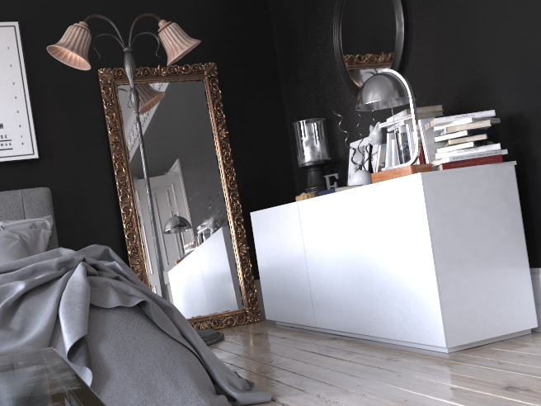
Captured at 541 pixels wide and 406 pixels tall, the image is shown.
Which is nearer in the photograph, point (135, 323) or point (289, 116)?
point (135, 323)

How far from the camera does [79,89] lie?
5829 millimetres

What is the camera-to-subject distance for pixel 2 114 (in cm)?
555

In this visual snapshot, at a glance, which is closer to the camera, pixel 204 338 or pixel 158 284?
pixel 204 338

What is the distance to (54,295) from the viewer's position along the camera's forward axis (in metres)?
3.00

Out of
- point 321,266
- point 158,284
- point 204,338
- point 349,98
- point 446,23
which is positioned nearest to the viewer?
point 446,23

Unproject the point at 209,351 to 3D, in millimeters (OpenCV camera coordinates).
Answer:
(-275, 665, 3243)

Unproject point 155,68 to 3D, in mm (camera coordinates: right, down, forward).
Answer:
(-940, -1100, 6040)

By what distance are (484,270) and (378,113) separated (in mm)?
1770

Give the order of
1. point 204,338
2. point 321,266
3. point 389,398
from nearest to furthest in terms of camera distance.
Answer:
1. point 389,398
2. point 321,266
3. point 204,338

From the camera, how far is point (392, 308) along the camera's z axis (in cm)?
384

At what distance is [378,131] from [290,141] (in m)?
2.03

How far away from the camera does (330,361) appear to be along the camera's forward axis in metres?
3.79

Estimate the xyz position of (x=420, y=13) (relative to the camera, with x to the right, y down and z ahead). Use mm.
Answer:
(898, -1134, 4434)

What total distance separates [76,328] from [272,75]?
400 centimetres

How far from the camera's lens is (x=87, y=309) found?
117 inches

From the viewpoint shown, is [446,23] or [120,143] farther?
[120,143]

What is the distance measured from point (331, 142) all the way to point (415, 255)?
7.38 ft

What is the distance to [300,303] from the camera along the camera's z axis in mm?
4980

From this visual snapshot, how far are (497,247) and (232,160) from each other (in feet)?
9.72

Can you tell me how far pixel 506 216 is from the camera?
3623 mm

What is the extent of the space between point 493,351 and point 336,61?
2645mm

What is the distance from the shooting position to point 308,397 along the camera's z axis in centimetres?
304
